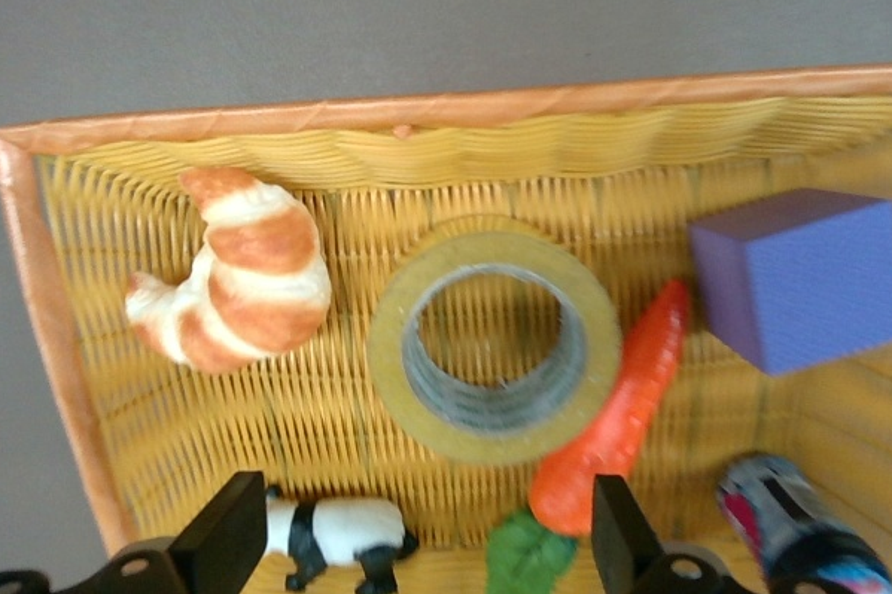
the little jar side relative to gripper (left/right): right
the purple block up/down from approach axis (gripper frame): up: 6 cm
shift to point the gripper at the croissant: left: 9 cm, up: 6 cm
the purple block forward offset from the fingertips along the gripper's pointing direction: 7 cm
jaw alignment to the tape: right: 3 cm, up: 2 cm
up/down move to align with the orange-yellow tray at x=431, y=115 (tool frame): up: 12 cm
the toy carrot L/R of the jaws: right
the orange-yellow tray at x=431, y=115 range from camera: 22 cm
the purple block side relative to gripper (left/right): right
